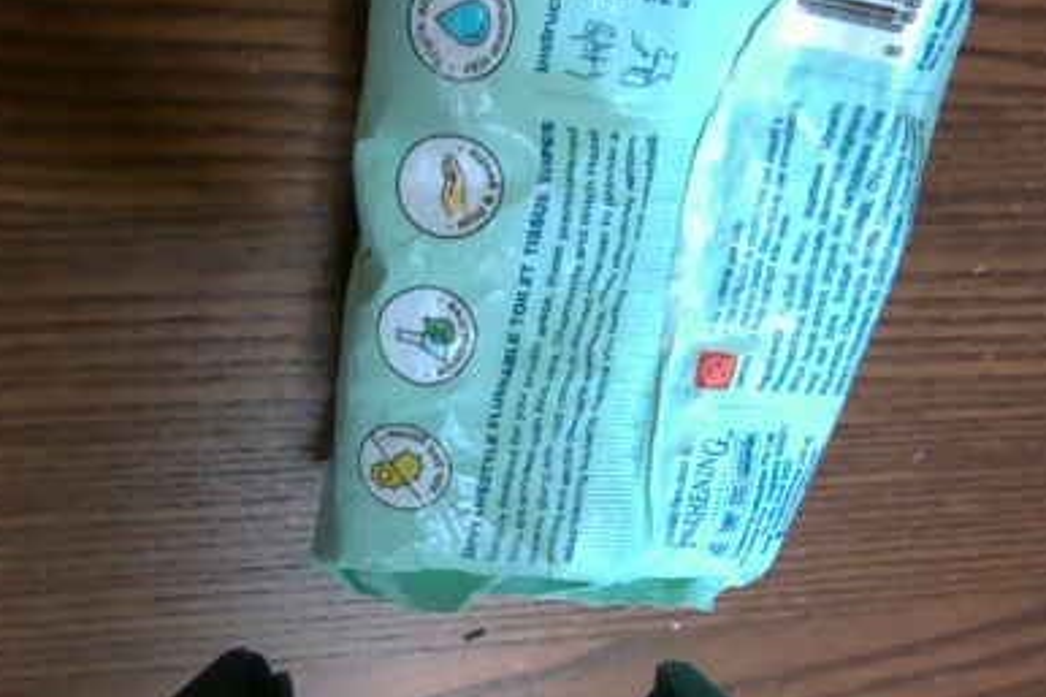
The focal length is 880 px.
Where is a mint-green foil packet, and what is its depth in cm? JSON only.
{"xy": [659, 63], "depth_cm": 10.6}
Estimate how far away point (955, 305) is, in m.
0.151
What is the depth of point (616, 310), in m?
0.117
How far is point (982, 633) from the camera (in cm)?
19.2
